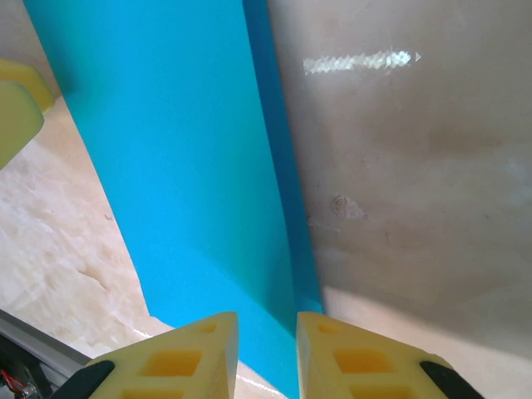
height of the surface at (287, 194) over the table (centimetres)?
0.0 centimeters

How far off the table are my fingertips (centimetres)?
2.2 centimeters

